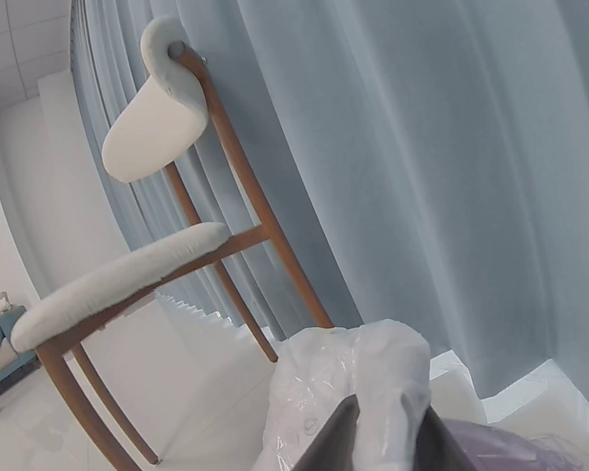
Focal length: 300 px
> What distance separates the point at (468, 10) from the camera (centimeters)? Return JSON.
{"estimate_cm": 25.5}
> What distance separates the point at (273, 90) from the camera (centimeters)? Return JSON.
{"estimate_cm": 45.3}
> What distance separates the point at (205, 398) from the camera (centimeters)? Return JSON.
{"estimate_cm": 83.4}
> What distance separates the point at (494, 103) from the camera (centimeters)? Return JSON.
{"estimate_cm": 27.3}
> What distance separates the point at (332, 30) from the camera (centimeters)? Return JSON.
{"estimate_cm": 41.5}
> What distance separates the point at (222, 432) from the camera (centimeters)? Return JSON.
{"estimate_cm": 66.3}
